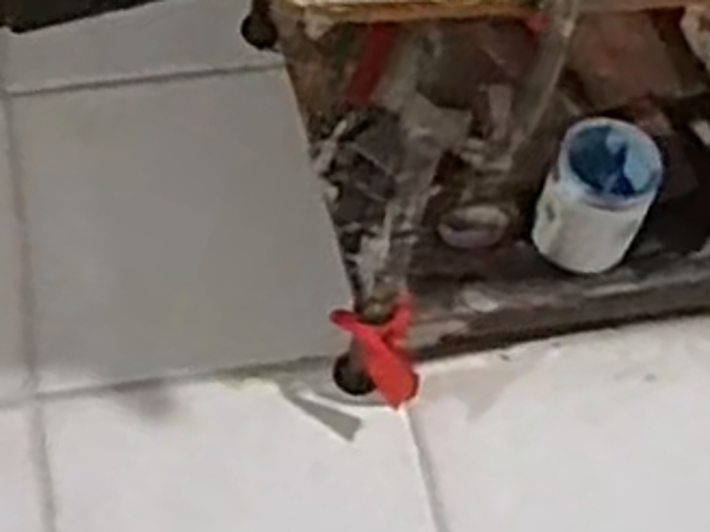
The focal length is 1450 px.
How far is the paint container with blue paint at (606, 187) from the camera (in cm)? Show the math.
Edge pixels: (631, 124), (561, 272)
True span ≈ 16.5 cm
Apparent span = √((631 - 561)² + (272 - 124)²) = 164 px
Depth = focal length × true span / apparent span = 1450 × 16.5 / 164 = 145.9 cm
